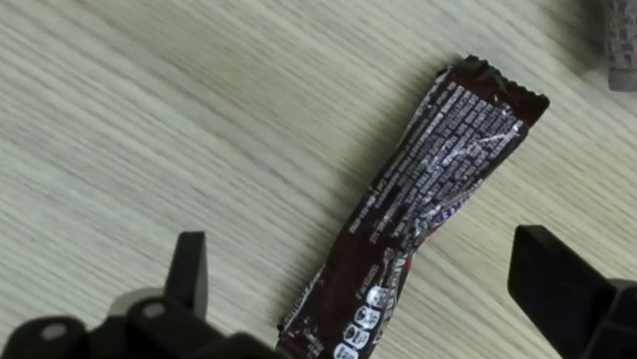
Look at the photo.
1. Less than 8 cm from the camera: is that where point (x=2, y=63) is?
A: Yes
B: No
B
2. Report the depth value at point (x=636, y=339).
A: 2.6 cm
B: 5.1 cm
C: 1.3 cm
D: 10.0 cm
D
3. What's the distance to point (x=489, y=109) from the camera position?
A: 8.5 cm
B: 18.0 cm
B
4. If you measured from the camera, would point (x=611, y=338) or point (x=577, y=60) be closer?
A: point (x=611, y=338)
B: point (x=577, y=60)
A
5. depth of point (x=226, y=283)
A: 33.6 cm
B: 21.5 cm
B
6. Estimate the distance from the camera to point (x=209, y=106).
A: 28.6 cm
B: 19.0 cm
C: 12.7 cm
D: 43.1 cm
B
7. Taking depth into account, what's the distance between point (x=611, y=338) and point (x=636, y=339)?
0.4 cm
